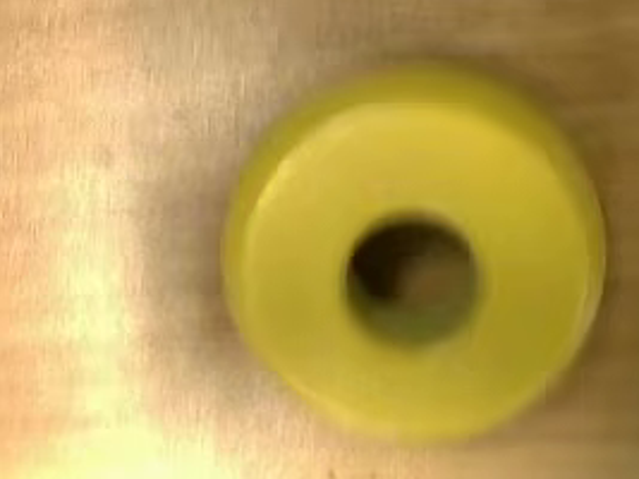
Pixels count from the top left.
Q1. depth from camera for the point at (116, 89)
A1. Measured from the camera, the point at (116, 89) is 0.131 meters away.

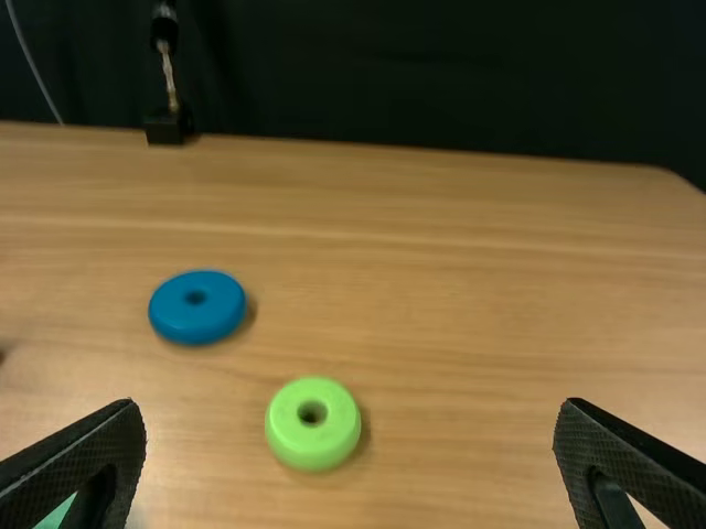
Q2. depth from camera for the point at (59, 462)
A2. Measured from the camera, the point at (59, 462) is 0.069 meters away.

